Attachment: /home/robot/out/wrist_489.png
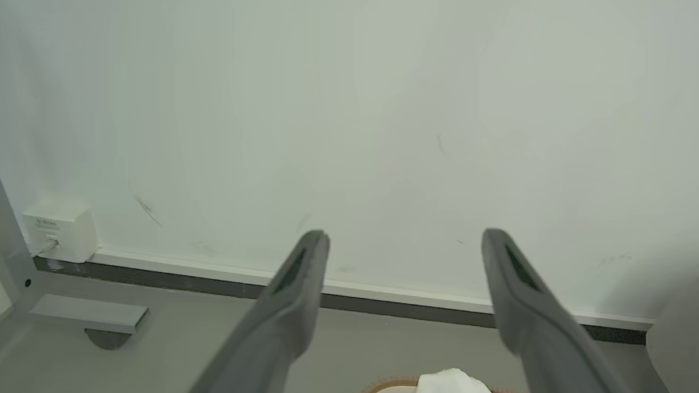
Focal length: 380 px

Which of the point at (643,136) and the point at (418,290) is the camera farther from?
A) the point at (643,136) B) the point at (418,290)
B) the point at (418,290)
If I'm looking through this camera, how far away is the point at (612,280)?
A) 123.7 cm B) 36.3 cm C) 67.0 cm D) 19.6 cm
C) 67.0 cm
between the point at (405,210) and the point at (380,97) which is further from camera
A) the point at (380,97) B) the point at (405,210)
B) the point at (405,210)
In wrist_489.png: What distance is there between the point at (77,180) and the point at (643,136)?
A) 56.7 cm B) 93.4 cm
B) 93.4 cm
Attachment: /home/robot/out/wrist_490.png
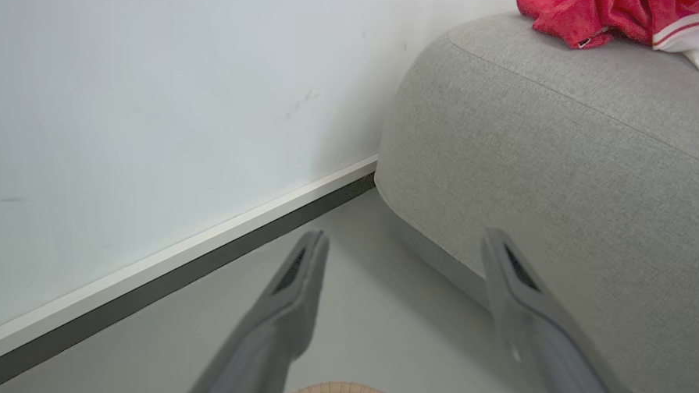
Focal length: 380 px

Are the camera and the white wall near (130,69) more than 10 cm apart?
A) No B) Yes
B) Yes
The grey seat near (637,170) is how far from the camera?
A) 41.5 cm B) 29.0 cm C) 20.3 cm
B) 29.0 cm
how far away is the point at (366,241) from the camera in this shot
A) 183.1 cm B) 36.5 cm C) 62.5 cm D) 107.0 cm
C) 62.5 cm
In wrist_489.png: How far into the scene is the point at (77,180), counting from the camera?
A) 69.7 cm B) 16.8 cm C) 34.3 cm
A) 69.7 cm
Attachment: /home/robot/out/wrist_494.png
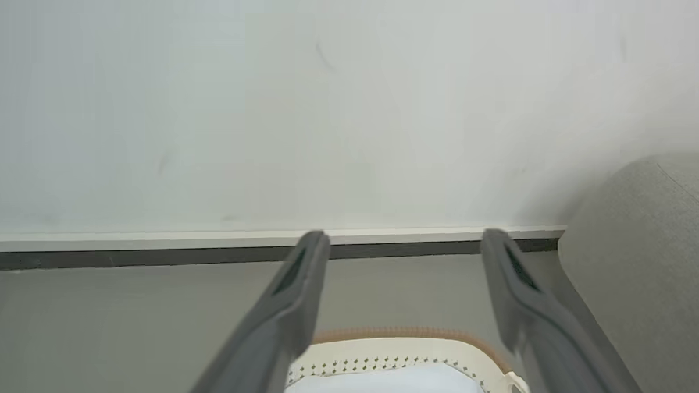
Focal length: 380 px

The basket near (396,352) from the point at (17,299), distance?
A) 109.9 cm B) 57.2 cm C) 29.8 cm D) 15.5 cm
B) 57.2 cm
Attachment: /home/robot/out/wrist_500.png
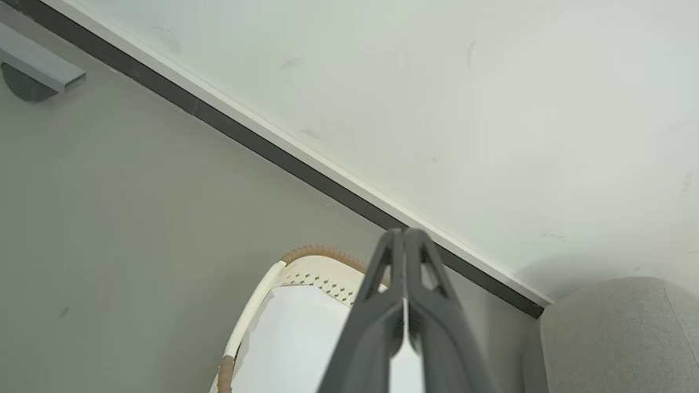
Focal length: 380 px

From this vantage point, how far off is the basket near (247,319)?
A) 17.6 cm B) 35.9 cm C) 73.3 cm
B) 35.9 cm
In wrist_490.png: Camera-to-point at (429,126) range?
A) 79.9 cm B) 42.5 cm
B) 42.5 cm
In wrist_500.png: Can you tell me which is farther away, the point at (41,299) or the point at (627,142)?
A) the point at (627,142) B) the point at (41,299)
A) the point at (627,142)
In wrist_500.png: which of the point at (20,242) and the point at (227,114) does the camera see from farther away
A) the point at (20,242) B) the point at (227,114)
B) the point at (227,114)
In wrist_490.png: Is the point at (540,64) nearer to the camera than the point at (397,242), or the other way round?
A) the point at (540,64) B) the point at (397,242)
A) the point at (540,64)
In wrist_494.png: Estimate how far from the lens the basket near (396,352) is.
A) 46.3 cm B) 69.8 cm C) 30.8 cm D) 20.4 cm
A) 46.3 cm
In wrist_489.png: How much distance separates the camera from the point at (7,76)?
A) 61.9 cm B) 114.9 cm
A) 61.9 cm
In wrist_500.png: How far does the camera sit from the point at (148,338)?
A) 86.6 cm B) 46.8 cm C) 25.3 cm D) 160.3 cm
B) 46.8 cm
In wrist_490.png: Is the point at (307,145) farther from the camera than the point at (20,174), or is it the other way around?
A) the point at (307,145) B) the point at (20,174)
A) the point at (307,145)
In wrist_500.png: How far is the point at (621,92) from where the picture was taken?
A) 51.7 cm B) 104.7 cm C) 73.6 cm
A) 51.7 cm
